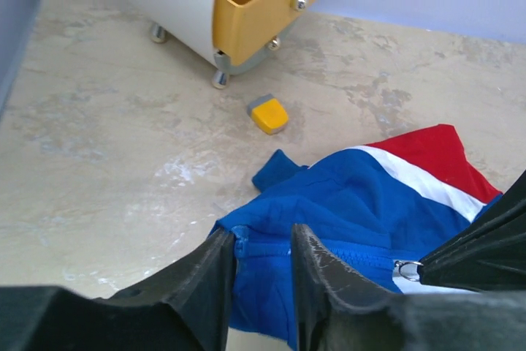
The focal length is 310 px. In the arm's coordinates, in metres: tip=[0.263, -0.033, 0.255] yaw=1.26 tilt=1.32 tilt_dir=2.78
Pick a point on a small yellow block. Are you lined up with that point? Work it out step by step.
Small yellow block: pixel (269, 115)
Where the gripper would land if lowered vertically: (230, 296)
Error right in the image ≈ 0.034 m
Error up in the image ≈ 0.241 m
Image right, in the arm's axes = (cos(yaw), sin(yaw)) = (cos(1.26), sin(1.26)) = (0.306, 0.952)
Image up, in the arm's axes = (-sin(yaw), cos(yaw)) = (-0.952, 0.306)
Move = error right × image right + error up × image up = 0.034 × (0.306, 0.952) + 0.241 × (-0.952, 0.306) = (-0.219, 0.106) m
New position = tip + move = (0.263, -0.033) + (-0.219, 0.106) = (0.044, 0.073) m
Length of the move = √((-0.219)² + 0.106²) = 0.243 m
Lined up (within 0.02 m)? 0.243 ≥ 0.02, so no
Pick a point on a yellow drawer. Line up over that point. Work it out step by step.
Yellow drawer: pixel (250, 21)
Where the gripper would land if lowered vertically: (230, 296)
Error right in the image ≈ -0.010 m (measured in the arm's xy plane; from this camera angle, the point appears right of the landing spot)
Error up in the image ≈ 0.256 m
Image right, in the arm's axes = (cos(yaw), sin(yaw)) = (cos(1.26), sin(1.26)) = (0.306, 0.952)
Image up, in the arm's axes = (-sin(yaw), cos(yaw)) = (-0.952, 0.306)
Move = error right × image right + error up × image up = -0.010 × (0.306, 0.952) + 0.256 × (-0.952, 0.306) = (-0.247, 0.069) m
New position = tip + move = (0.263, -0.033) + (-0.247, 0.069) = (0.016, 0.036) m
Length of the move = √((-0.247)² + 0.069²) = 0.256 m
Lined up already (within 0.02 m)? 0.256 ≥ 0.02, so no
